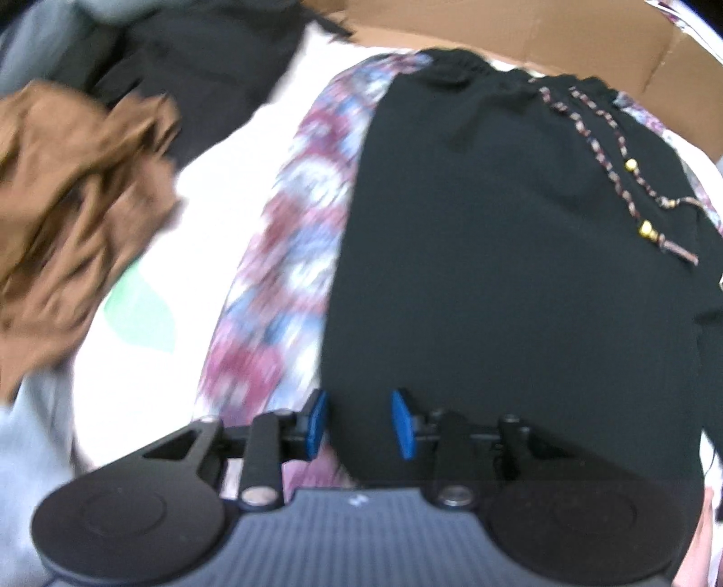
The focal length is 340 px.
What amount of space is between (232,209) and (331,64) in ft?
0.609

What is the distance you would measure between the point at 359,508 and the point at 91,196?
0.223 m

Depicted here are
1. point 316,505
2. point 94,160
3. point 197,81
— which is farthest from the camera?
point 197,81

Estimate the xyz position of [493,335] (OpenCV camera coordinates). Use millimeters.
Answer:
(70, 15, 164)

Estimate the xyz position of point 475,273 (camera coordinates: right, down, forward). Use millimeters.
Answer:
(64, -18, 176)

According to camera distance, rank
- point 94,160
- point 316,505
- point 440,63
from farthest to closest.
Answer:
point 440,63, point 94,160, point 316,505

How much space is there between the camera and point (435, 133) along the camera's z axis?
21.0cm

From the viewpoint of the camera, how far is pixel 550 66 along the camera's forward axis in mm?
365

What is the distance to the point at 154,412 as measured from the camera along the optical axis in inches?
6.01

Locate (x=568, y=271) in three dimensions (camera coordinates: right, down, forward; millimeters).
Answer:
(130, -22, 176)

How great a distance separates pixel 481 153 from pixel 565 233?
0.081m

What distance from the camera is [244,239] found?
192 millimetres

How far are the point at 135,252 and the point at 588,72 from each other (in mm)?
659

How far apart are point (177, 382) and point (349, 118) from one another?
208 mm

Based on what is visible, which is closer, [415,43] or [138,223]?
[138,223]

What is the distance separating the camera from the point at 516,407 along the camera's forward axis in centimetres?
15.3

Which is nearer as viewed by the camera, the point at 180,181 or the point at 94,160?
the point at 94,160

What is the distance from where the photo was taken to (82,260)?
158 mm

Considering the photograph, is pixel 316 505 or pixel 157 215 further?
pixel 157 215

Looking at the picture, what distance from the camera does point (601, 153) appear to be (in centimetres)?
20.7

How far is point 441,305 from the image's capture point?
16.9cm

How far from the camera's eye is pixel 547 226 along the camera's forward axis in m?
0.185

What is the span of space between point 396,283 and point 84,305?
0.198 m
